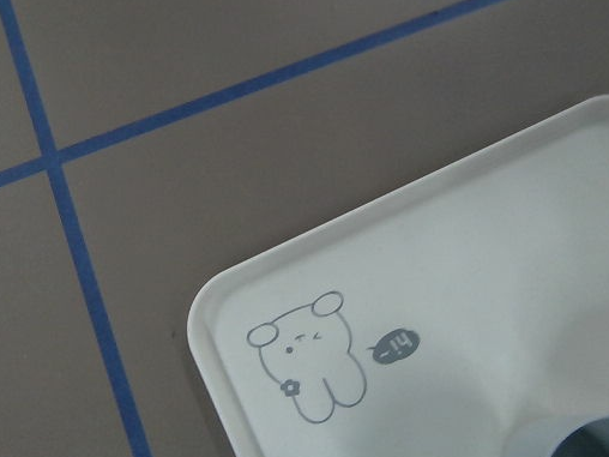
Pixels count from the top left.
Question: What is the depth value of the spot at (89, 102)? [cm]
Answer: 33.4 centimeters

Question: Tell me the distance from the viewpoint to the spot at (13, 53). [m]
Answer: 0.343 meters

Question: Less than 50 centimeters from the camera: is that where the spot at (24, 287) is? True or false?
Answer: true

